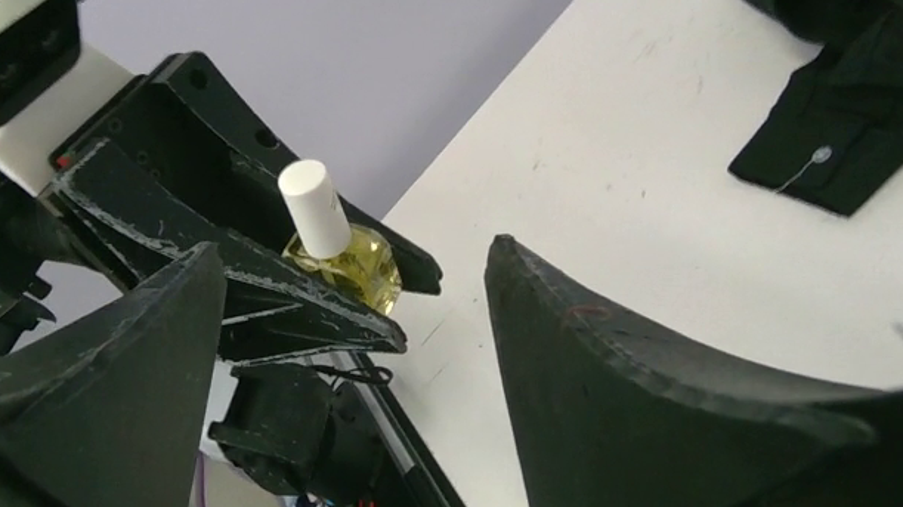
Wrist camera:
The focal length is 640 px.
Physically, the white cap at (308, 189) is about 3 cm in length.
A straight line from the white cap at (308, 189) to the polish bottle at (337, 250) would be 3 cm long.
The polish bottle at (337, 250) has a depth from the camera of 20 cm.
